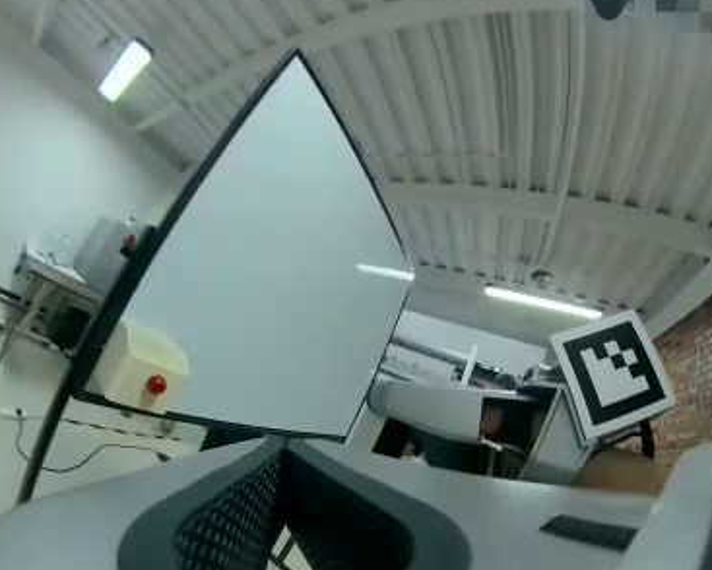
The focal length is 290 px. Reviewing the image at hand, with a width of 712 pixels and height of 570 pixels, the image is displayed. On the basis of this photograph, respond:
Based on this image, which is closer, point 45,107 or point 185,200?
point 185,200

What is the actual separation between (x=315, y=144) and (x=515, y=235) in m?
2.924

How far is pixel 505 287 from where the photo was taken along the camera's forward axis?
3640 mm

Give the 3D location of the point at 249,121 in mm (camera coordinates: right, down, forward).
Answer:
(-215, -357, 552)

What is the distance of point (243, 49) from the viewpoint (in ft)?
6.372

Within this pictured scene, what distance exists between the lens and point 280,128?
2.064 ft

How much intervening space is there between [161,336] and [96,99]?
421.1cm

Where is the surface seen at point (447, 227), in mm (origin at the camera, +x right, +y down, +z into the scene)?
(1064, -659, 3406)

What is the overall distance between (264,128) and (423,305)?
449.5 centimetres

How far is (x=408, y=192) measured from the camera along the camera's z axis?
3.026 m

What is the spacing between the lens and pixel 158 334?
462mm

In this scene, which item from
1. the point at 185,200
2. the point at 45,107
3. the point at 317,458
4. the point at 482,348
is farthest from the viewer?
the point at 482,348

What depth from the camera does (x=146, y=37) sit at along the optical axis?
1.845 metres

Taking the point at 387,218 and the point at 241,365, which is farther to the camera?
the point at 387,218

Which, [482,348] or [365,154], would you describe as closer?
[365,154]

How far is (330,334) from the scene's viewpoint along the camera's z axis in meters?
0.997

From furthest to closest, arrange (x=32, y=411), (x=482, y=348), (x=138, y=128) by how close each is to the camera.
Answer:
(x=482, y=348)
(x=138, y=128)
(x=32, y=411)

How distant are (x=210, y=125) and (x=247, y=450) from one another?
3858 mm

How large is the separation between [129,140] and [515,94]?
429.9 centimetres

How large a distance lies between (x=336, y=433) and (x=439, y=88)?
2.245m

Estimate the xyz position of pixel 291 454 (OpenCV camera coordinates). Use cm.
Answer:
(-2.0, 5.9, 9.1)

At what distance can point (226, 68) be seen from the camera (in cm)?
215.8

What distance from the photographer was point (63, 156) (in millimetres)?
2240
